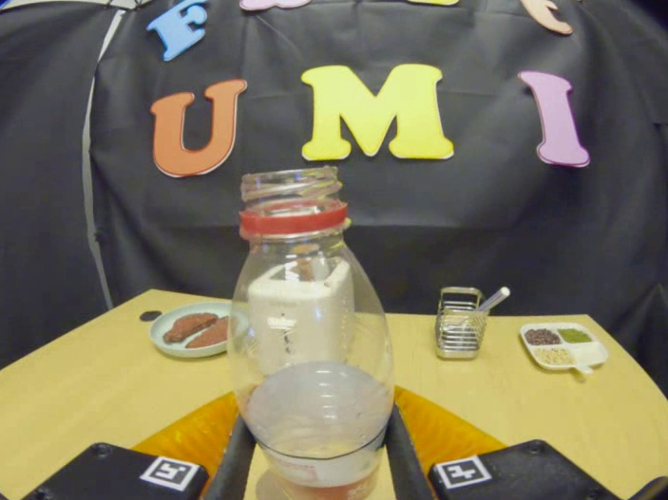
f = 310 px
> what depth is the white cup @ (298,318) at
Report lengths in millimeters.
Roughly 88 millimeters.
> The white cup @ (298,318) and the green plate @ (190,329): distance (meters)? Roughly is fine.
approx 0.54 meters
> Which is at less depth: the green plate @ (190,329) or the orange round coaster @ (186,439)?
The orange round coaster sits closer.
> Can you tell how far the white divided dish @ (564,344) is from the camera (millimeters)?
Estimated at 405 millimeters.
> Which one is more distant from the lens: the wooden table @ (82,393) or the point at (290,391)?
The wooden table @ (82,393) is the more distant one.
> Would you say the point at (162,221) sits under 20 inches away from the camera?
no
